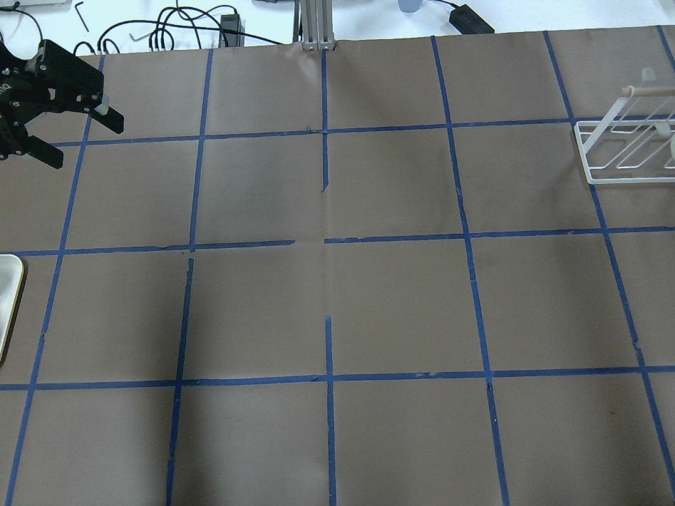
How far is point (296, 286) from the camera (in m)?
0.853
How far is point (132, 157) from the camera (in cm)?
98.6
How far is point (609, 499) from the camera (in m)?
0.697
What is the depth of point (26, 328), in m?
0.845
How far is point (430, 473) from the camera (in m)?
0.718
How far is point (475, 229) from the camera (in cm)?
87.5
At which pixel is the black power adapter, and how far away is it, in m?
(462, 17), 1.163 m
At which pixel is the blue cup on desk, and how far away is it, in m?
(408, 2), 1.179 m
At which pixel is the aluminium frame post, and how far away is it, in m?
(317, 8), 0.971 m
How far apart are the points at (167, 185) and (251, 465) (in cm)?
52.5
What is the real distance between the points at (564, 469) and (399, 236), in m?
0.430
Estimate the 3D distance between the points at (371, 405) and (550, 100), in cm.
69.0
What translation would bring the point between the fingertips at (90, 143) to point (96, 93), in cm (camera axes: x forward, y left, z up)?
-7.4, -3.9, 3.0
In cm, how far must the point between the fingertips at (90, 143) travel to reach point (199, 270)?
37.9
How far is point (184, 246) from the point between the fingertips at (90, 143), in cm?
38.6
